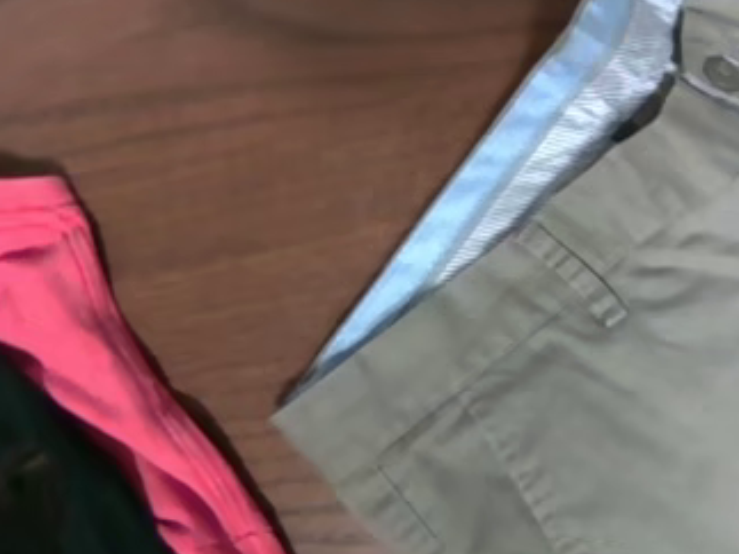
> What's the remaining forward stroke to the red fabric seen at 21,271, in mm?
196
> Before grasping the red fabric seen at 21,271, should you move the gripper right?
No.
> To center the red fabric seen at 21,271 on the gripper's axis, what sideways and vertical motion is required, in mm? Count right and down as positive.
-164, 83
